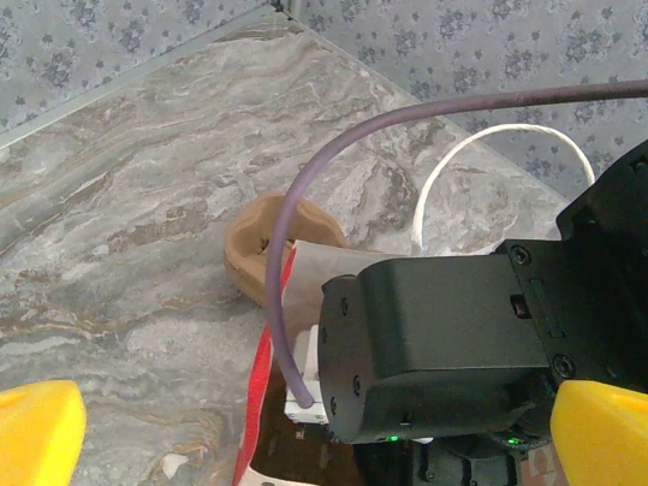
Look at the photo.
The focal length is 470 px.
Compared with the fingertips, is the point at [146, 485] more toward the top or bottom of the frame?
bottom
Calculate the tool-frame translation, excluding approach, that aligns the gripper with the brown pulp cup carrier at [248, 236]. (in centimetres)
6.8 left / 13.7 down
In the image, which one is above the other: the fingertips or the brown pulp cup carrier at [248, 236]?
the brown pulp cup carrier at [248, 236]
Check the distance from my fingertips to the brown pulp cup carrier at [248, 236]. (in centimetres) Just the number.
38.5
